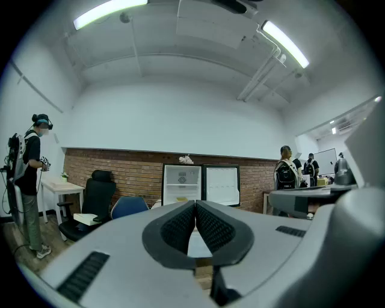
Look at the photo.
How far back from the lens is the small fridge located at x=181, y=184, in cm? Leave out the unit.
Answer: 112.1
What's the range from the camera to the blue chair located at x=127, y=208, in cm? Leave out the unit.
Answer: 84.7
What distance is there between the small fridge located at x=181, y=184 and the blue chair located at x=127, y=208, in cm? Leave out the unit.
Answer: 73.4
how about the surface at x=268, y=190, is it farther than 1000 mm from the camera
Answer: yes
